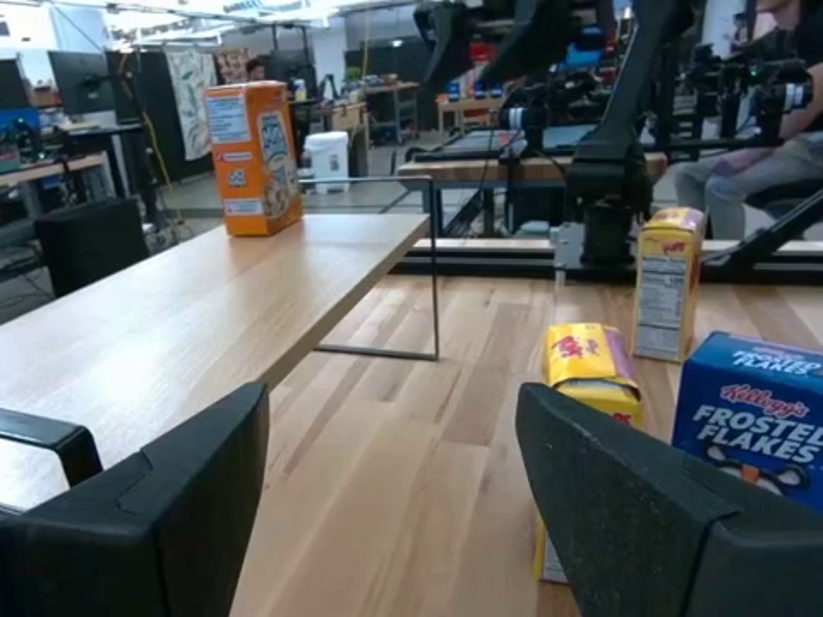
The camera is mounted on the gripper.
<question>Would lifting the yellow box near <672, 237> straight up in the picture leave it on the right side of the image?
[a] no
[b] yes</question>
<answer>[b] yes</answer>
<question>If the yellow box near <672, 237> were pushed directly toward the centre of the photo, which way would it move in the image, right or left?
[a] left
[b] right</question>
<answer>[a] left</answer>
